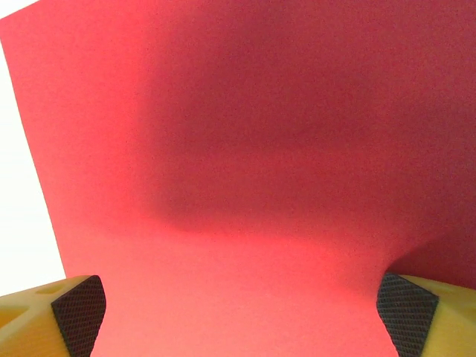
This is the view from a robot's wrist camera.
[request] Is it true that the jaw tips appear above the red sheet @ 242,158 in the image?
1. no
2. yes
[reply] 1. no
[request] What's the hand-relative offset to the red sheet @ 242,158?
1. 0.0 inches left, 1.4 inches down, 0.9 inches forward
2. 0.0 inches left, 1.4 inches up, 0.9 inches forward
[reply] 2. 0.0 inches left, 1.4 inches up, 0.9 inches forward
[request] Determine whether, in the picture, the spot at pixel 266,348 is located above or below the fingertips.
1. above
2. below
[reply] 2. below
